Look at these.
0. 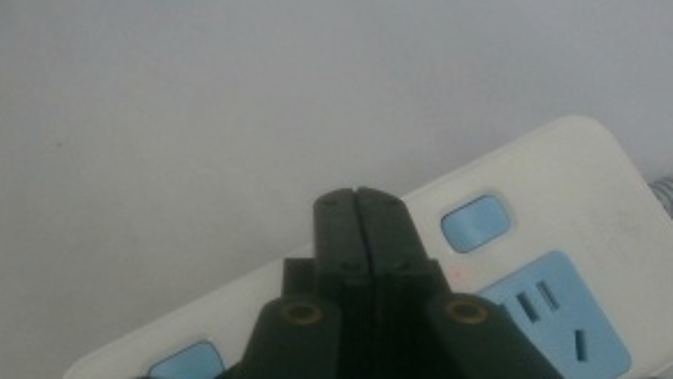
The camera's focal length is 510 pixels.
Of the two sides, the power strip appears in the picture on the right.
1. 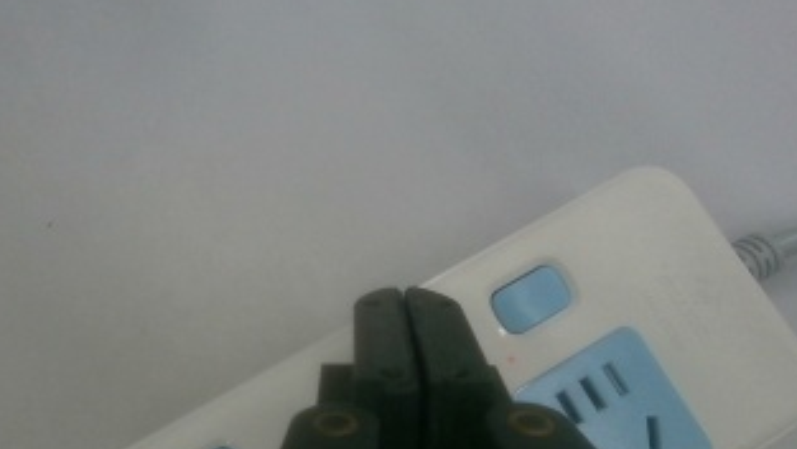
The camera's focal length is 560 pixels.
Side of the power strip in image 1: right.
